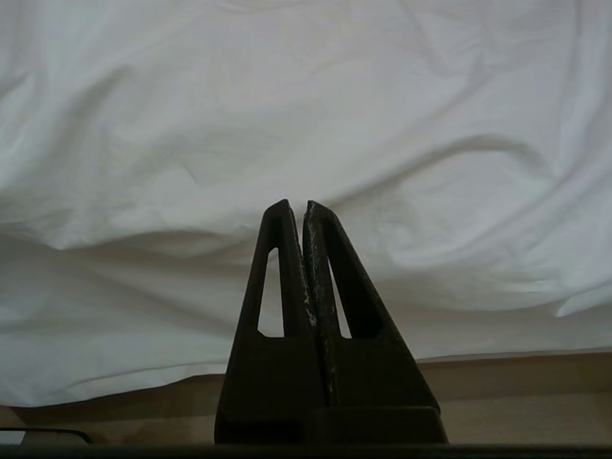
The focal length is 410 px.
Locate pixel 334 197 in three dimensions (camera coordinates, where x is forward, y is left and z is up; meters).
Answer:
(0.255, -0.016, 0.019)

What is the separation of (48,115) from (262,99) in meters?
0.129

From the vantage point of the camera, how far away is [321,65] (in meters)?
0.281

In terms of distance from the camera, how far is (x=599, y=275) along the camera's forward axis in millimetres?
274

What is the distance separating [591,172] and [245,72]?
0.235m

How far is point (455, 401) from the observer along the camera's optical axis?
802 mm

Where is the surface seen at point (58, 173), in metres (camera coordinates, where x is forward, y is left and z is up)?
(0.235, 0.148, 0.033)

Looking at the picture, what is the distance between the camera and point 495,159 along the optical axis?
0.903 feet

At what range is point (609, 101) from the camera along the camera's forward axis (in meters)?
0.306

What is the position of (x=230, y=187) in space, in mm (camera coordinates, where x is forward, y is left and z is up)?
(246, 46, 26)

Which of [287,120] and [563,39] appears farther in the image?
[563,39]

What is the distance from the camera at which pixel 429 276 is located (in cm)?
27.2

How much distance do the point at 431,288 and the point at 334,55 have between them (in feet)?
0.565

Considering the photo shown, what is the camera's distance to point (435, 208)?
273 mm

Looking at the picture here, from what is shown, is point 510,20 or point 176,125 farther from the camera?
point 510,20

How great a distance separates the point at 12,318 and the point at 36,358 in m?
0.049

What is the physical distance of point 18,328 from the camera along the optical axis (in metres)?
0.398

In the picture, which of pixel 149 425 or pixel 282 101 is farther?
pixel 149 425

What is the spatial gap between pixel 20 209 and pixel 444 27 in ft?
1.083

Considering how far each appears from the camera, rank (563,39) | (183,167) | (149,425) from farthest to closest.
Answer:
1. (149,425)
2. (563,39)
3. (183,167)

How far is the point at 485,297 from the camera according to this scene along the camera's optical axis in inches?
10.87

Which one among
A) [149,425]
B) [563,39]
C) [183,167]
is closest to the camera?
[183,167]

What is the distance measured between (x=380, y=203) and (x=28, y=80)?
241 mm
